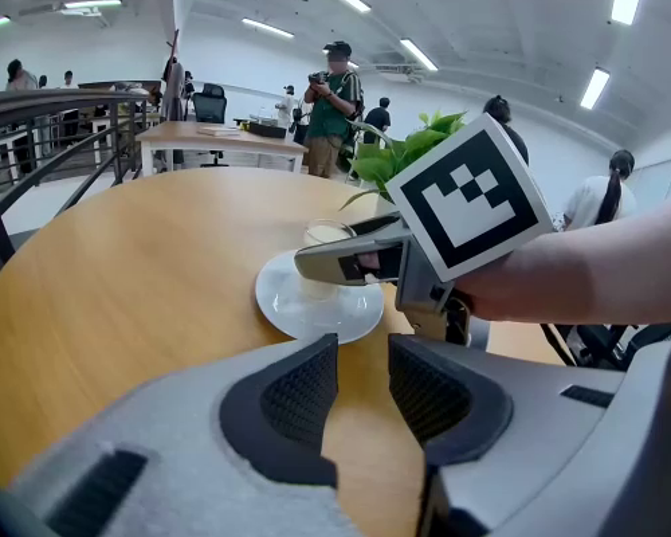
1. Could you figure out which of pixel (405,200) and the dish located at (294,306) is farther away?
dish located at (294,306)
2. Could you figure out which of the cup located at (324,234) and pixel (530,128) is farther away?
pixel (530,128)
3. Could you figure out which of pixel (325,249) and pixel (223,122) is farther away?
pixel (223,122)
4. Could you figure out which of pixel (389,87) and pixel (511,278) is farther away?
pixel (389,87)
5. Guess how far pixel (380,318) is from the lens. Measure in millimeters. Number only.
226
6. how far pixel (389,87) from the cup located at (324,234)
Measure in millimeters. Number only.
6655
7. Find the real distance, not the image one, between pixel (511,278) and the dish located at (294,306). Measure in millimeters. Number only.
200
